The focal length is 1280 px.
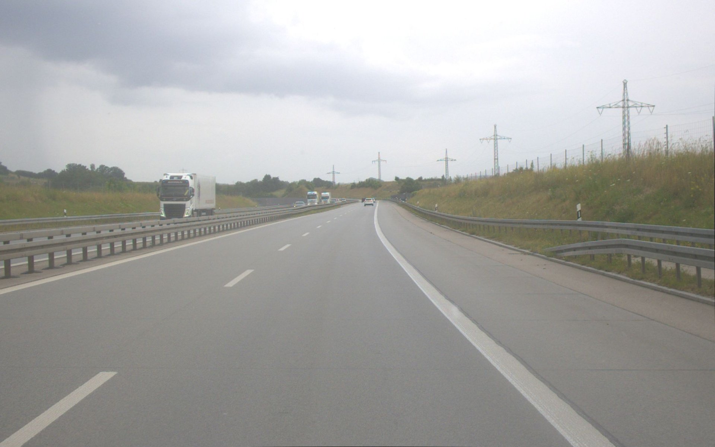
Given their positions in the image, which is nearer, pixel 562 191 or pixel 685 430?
pixel 685 430

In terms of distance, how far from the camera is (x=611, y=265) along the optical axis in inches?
1111

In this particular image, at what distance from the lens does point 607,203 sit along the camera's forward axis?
4493 cm

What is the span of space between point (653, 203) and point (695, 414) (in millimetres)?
32756

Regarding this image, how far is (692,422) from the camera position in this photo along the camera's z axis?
898 centimetres

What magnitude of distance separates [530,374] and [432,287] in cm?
1162

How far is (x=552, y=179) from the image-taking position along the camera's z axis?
62.4 metres

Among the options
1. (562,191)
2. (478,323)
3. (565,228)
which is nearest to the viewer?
(478,323)

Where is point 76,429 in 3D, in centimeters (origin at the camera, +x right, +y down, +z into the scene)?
(-185, 139, 848)

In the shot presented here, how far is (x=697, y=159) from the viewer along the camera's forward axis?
42.2 metres

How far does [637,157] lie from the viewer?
48.0m

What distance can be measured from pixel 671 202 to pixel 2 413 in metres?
33.4

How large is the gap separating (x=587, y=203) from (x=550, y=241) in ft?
23.4

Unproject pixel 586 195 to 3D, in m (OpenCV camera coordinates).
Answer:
(8.91, -0.91, 49.13)

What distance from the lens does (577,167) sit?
195 ft

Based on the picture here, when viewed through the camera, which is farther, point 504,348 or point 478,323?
point 478,323

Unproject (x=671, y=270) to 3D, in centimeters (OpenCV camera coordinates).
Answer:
(594, 96, 2390)

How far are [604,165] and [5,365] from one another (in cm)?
4303

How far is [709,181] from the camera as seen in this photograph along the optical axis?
3899 cm

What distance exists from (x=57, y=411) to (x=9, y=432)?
89 centimetres

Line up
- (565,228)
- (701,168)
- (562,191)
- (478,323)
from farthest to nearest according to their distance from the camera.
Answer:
(562,191) > (565,228) > (701,168) > (478,323)

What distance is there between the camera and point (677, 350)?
13367 millimetres

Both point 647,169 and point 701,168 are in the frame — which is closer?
point 701,168
